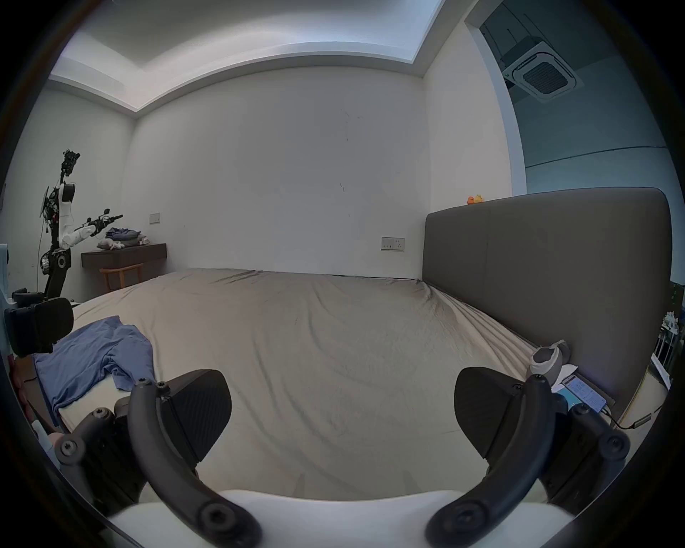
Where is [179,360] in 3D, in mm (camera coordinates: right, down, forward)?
(-397, 210, 359)

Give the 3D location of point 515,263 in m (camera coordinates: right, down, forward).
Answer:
(0.609, -0.039, 0.544)

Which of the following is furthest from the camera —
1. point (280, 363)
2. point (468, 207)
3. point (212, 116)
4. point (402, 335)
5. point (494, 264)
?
point (212, 116)

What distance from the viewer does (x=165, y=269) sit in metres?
1.429

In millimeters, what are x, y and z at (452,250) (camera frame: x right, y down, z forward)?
(604, -129, 1004)

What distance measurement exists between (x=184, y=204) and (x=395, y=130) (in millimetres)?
1827

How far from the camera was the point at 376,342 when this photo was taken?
54.9 cm

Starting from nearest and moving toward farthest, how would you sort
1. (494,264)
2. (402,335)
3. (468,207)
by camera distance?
(402,335)
(494,264)
(468,207)

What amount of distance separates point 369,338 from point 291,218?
1108 millimetres

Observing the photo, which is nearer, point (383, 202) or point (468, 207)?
point (468, 207)

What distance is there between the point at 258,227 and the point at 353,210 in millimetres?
711

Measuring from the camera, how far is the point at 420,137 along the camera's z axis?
1.287 metres

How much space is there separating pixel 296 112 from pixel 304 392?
1753 mm

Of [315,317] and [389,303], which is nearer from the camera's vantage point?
[315,317]

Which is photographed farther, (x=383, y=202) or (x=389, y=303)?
(x=383, y=202)

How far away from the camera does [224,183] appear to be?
1.312 meters

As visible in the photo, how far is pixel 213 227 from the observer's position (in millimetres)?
1376

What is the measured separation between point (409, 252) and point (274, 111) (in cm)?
154.9

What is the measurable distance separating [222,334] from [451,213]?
1197 millimetres

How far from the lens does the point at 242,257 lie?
1434mm

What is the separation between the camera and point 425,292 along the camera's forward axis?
1.085 meters

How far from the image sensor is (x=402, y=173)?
1.347 m

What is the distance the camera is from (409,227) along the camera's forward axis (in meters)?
1.422
